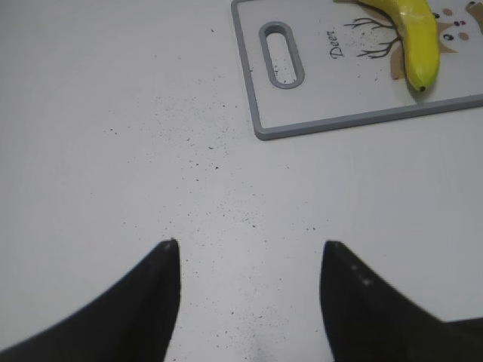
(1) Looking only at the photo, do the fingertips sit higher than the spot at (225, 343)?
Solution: Yes.
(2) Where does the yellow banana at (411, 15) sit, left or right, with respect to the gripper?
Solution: Right.
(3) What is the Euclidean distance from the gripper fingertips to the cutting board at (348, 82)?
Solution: About 338 millimetres.
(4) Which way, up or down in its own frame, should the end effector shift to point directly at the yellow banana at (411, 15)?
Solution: Up.
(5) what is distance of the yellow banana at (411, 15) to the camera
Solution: About 412 millimetres.
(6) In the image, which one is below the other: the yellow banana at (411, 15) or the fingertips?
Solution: The fingertips.
